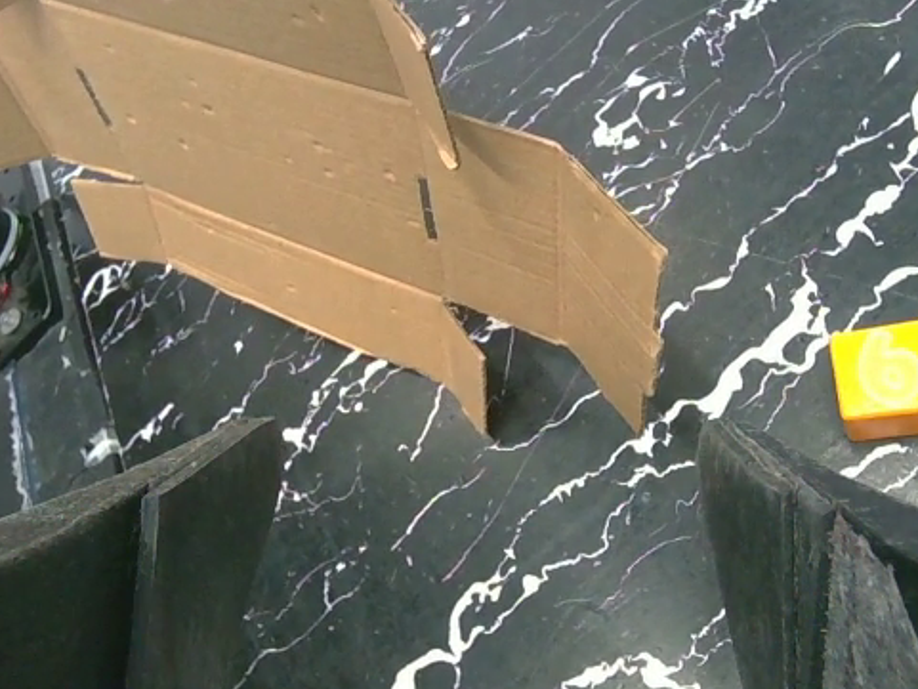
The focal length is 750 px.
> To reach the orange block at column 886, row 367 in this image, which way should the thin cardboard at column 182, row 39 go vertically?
down
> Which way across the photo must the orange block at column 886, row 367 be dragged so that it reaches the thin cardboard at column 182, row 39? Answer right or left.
left
